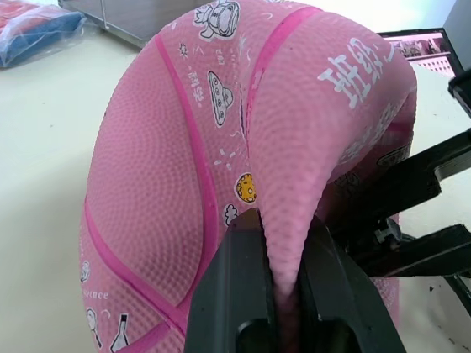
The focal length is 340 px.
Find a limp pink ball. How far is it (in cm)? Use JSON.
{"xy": [223, 134], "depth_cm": 11.1}
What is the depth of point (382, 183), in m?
0.128
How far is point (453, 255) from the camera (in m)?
0.118
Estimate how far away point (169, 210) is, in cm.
10.6
